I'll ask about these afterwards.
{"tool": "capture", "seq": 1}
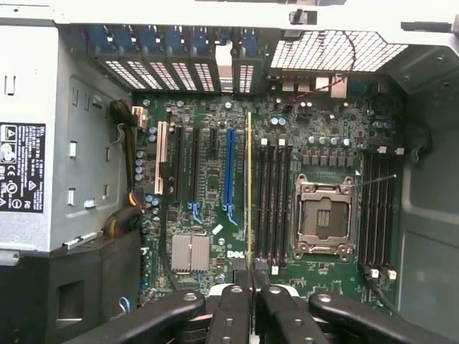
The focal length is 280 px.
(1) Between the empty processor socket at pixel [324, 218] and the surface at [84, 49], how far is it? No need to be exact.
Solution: Around 300 millimeters
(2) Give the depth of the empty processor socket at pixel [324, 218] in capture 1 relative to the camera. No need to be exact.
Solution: Around 335 millimeters
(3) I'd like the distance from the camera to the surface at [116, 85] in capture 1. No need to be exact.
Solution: Around 298 millimeters
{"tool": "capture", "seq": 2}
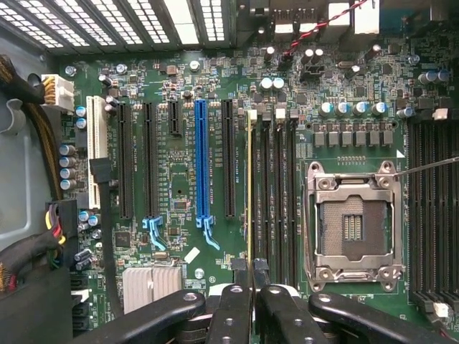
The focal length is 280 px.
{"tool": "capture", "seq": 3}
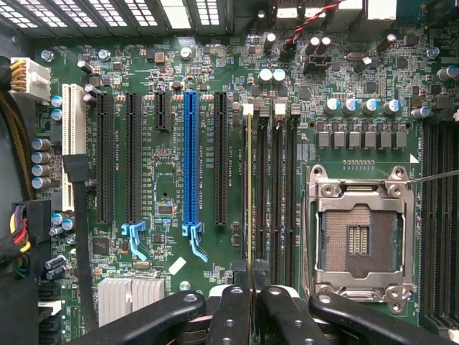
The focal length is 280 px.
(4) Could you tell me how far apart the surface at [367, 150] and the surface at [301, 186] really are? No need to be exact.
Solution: Around 53 millimeters
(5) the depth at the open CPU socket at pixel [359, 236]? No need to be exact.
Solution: Around 194 millimeters
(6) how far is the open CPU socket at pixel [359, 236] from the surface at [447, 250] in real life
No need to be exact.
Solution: Around 61 millimeters
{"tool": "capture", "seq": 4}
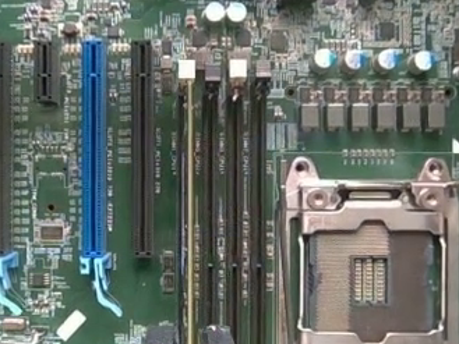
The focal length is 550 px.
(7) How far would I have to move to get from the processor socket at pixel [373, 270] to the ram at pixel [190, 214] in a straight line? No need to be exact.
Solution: Around 81 millimeters
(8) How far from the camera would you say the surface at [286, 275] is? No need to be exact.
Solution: Around 234 millimeters
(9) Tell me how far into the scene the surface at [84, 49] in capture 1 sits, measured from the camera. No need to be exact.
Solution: Around 232 millimeters
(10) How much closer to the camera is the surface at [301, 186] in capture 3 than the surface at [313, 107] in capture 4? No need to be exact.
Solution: 37 millimeters
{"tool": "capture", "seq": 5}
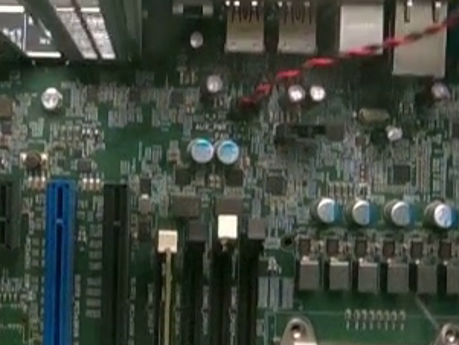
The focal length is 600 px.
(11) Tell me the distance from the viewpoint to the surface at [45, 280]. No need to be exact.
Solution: Around 210 millimeters
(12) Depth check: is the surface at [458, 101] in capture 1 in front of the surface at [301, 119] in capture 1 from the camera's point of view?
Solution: Yes
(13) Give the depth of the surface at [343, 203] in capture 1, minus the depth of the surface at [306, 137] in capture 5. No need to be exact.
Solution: 118 millimeters
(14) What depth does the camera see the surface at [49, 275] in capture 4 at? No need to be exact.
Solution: Around 228 millimeters
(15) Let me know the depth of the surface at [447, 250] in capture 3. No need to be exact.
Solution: Around 192 millimeters
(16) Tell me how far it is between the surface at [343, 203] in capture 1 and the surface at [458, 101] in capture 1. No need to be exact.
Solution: Around 147 millimeters
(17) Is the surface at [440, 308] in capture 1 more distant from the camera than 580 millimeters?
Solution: No
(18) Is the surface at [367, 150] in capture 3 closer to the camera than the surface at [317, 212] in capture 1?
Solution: Yes
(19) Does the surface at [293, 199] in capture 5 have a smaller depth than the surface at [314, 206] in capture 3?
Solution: No
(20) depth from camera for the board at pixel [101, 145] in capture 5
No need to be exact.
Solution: Around 218 millimeters
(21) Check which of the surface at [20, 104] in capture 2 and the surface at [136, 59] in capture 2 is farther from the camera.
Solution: The surface at [136, 59] in capture 2
